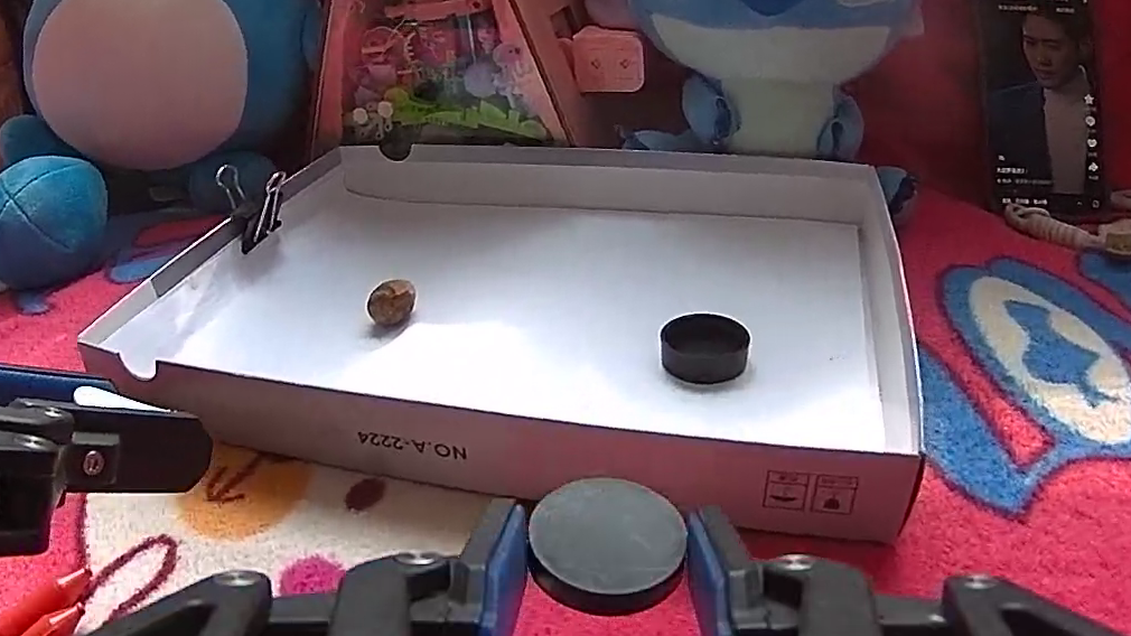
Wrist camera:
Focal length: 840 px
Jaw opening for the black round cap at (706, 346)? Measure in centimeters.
I'd say 3cm.

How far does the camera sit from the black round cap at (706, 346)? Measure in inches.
It's roughly 12in from the lens.

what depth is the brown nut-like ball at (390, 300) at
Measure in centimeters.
Maybe 34cm.

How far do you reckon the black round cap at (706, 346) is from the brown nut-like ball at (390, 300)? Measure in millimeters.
I'd say 130mm.

